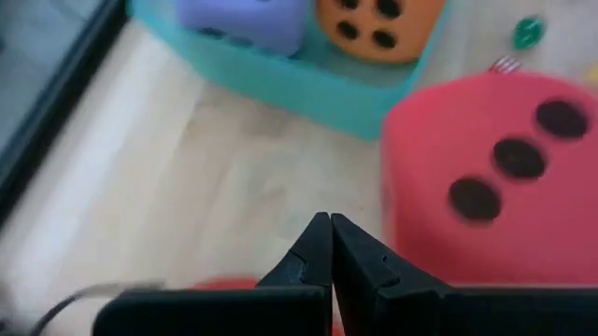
* **vertical error from the gripper axis to the dice at (263, 23), wrist view:** 7.8 centimeters up.
* **the teal tray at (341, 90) in-plane TCP correction:** 1.0 centimeters to the right, 4.1 centimeters up.
* **the dice at (263, 23) side relative to gripper (left/right):** Left.
* **the red die side relative to gripper (left/right):** Right.
